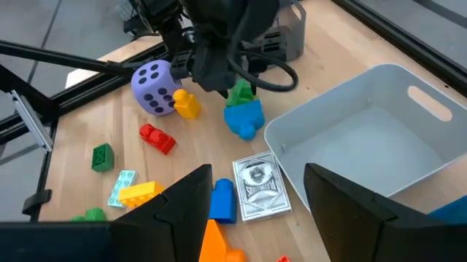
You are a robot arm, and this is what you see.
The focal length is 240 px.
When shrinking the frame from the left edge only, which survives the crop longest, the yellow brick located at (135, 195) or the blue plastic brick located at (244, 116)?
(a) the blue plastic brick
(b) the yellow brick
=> a
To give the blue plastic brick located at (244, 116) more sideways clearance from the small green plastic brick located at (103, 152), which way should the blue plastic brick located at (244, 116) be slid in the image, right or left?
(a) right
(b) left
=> a
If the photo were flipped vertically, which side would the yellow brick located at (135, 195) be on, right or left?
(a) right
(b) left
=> b
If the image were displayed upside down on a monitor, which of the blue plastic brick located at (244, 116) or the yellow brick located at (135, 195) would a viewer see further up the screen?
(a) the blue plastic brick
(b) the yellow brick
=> b
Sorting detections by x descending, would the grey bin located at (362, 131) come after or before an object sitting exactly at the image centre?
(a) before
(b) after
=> a
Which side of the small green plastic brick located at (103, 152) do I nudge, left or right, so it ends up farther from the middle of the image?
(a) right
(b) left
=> a
